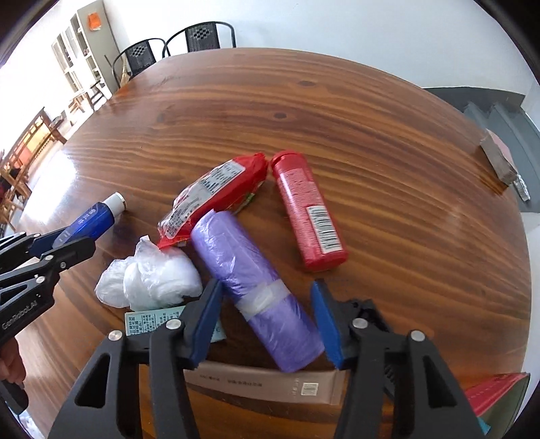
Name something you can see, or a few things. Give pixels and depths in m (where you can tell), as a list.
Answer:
- white plastic wad (152, 276): 0.108 m
- red tube (308, 213): 0.127 m
- pale green box (145, 322): 0.105 m
- beige flat pack (270, 385): 0.100 m
- small block (499, 159)
- red snack packet (208, 196): 0.141 m

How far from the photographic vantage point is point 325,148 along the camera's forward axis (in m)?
0.19

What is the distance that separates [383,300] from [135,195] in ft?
0.79

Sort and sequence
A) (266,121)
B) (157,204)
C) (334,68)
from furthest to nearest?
(334,68), (266,121), (157,204)

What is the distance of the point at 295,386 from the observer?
0.10 meters

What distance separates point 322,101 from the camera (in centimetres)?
23.4

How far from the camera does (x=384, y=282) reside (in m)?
0.14

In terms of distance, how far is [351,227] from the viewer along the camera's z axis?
0.508ft

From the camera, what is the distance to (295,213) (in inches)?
5.17

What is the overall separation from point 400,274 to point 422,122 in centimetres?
26.4

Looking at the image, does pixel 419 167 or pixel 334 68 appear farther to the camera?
pixel 334 68

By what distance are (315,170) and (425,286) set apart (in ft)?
0.47

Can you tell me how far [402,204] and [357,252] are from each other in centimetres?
7.2

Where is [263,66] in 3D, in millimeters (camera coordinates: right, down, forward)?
(-6, -307, 299)

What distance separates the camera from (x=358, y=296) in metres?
0.13

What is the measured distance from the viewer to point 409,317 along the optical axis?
0.12 m

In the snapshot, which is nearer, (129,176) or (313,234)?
(313,234)

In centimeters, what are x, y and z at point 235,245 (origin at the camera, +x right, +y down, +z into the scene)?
(-1.8, 0.9, 11.9)
